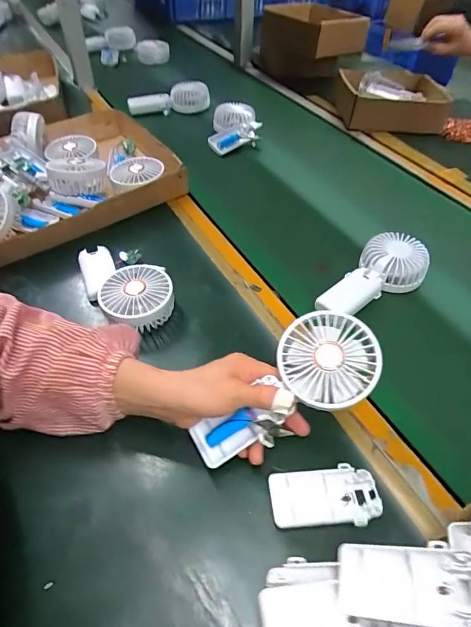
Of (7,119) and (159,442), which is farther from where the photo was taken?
(7,119)

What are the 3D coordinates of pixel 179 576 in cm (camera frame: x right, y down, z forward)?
(-4.6, 21.7, 33.3)

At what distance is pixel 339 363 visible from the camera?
0.349 metres

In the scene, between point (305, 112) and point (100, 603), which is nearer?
point (100, 603)

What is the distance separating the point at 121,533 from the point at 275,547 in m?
0.135

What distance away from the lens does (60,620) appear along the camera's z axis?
1.014ft

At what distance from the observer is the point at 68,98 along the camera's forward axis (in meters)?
0.982

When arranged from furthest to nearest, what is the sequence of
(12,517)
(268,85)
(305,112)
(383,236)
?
(268,85) > (305,112) > (383,236) > (12,517)

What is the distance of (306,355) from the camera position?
1.166 ft

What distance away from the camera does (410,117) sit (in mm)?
872

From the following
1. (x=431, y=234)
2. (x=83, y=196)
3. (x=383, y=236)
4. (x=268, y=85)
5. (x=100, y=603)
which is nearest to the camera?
(x=100, y=603)

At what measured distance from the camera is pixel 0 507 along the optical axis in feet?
1.160

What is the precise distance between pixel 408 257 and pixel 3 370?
0.495 meters

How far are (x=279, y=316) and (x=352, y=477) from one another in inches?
8.20

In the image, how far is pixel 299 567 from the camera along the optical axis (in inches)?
12.51

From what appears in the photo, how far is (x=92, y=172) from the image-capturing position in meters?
0.611

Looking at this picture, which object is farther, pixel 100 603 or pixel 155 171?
pixel 155 171

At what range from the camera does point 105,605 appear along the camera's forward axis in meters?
0.318

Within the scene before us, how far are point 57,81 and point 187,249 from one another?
0.732 metres

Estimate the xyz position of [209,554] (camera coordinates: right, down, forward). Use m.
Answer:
(-0.022, 0.205, 0.342)

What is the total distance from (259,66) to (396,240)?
2.909 ft

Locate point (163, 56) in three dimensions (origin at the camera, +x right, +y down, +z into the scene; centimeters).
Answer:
(-21.7, -77.6, 121.8)

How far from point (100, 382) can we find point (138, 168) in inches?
16.84
